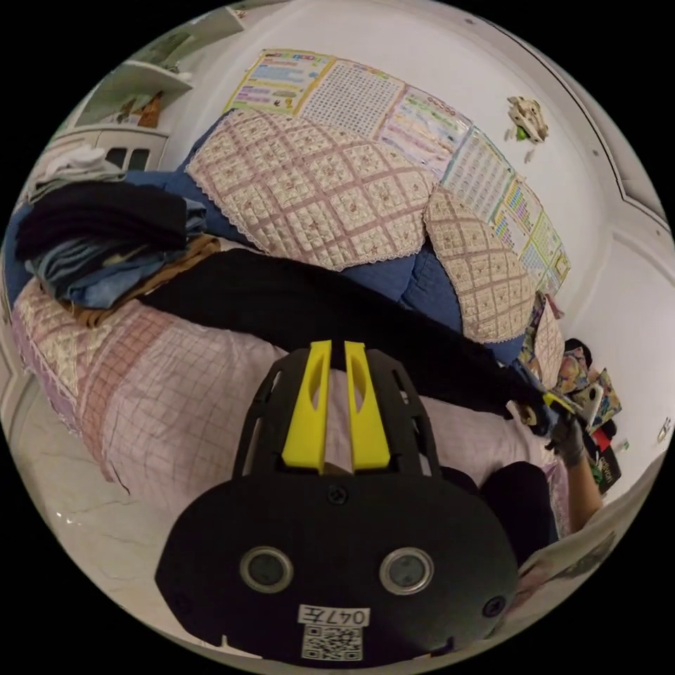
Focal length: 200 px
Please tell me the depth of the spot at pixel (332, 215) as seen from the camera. 740 millimeters
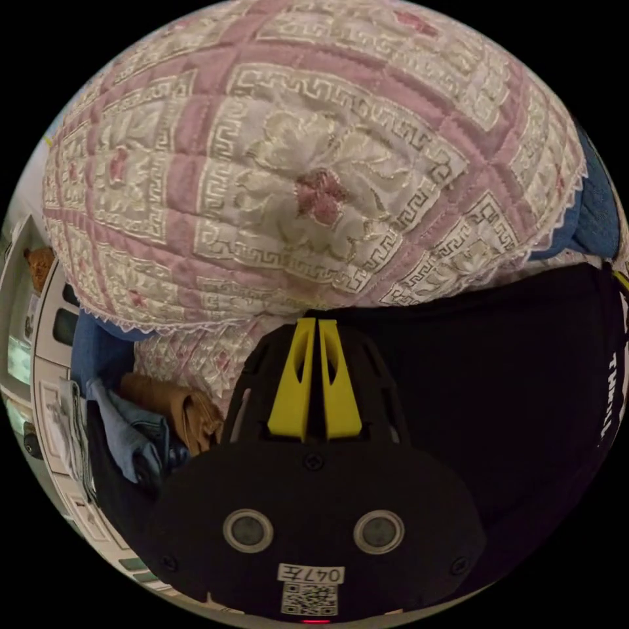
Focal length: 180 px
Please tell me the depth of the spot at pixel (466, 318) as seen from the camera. 209 millimeters
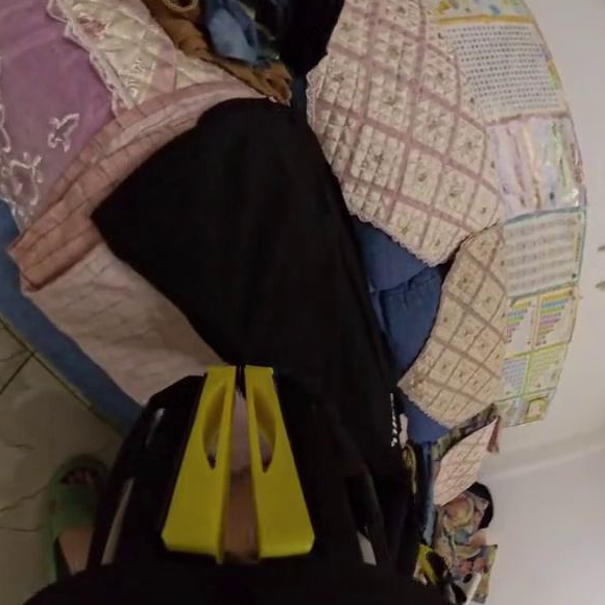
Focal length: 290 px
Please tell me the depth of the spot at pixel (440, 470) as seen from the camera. 2077 millimeters
